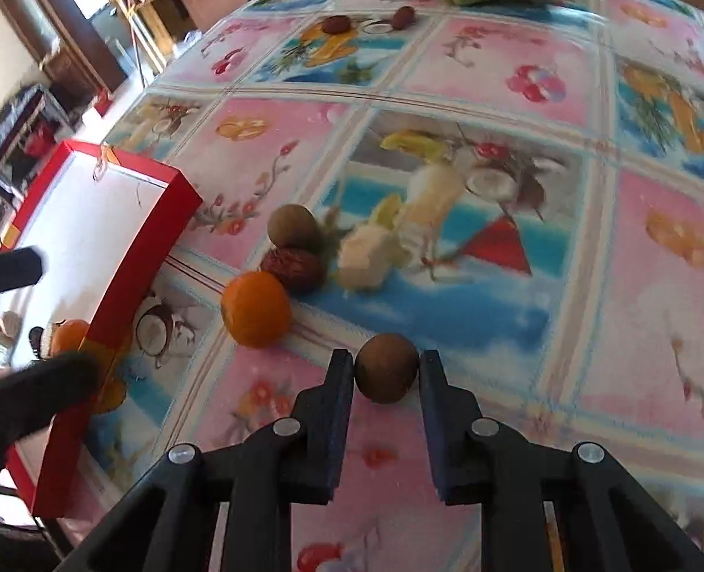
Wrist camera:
Measured from the camera, point 293,262 is 15 cm away.
The range from the camera to point 261,219 is 19 cm.
Of point 412,397 and point 329,198, the one sitting further away is point 329,198.
